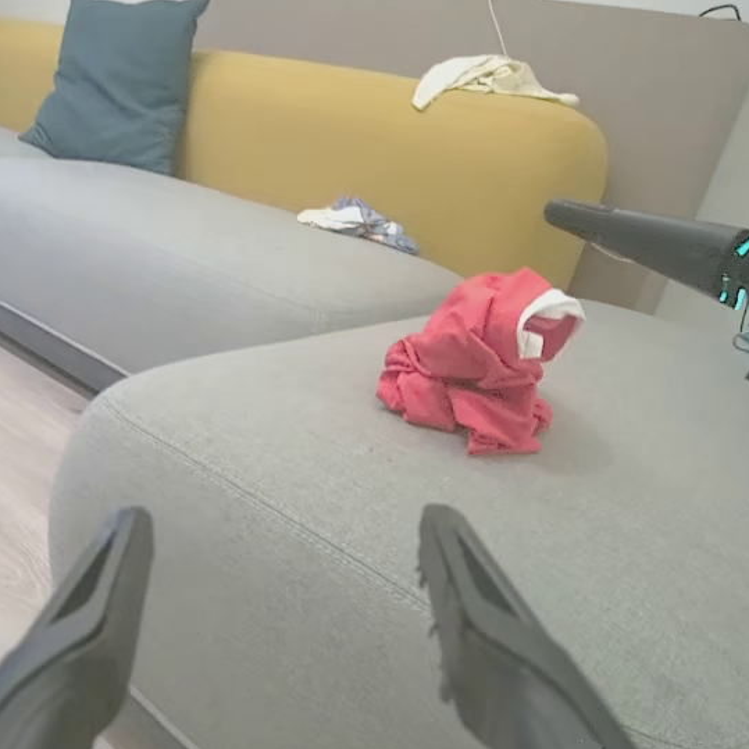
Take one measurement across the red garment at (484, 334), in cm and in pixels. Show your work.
Physical size ≈ 12.4 cm
Edge pixels: (456, 429), (502, 276)
Size in the image = sqrt((502 - 456)^2 + (429 - 276)^2) = 160 px
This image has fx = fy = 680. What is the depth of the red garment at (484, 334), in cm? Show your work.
Distance = focal length * physical size / size in the image = 680 * 12.4 / 160 = 52.7 cm
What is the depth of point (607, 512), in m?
0.467
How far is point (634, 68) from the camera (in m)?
1.382
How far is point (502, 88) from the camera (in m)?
1.410
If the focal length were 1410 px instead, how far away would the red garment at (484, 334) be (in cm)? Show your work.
Distance = focal length * physical size / size in the image = 1410 * 12.4 / 160 = 109.3 cm
